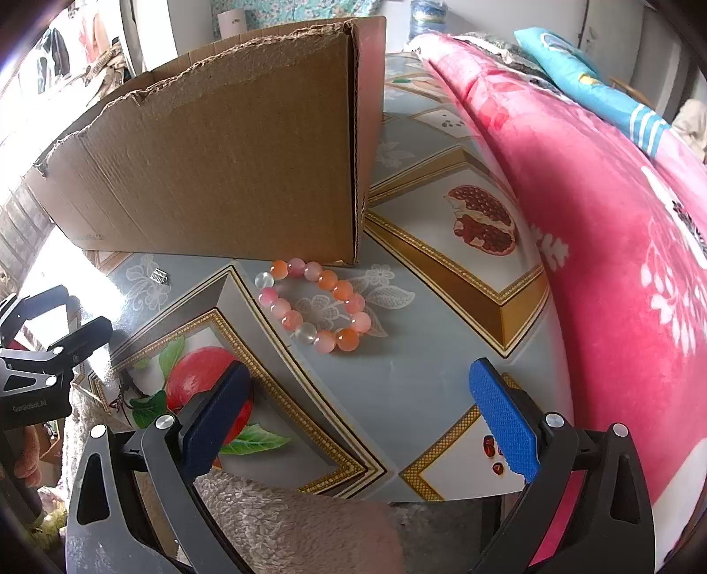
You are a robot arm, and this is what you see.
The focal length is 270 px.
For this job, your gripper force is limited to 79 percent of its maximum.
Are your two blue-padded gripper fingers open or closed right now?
Open

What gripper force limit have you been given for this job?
79 percent of maximum

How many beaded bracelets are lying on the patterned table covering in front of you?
There is one beaded bracelet.

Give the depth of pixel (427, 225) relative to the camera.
0.159 m

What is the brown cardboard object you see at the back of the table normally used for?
It is normally used for storing or carrying things.

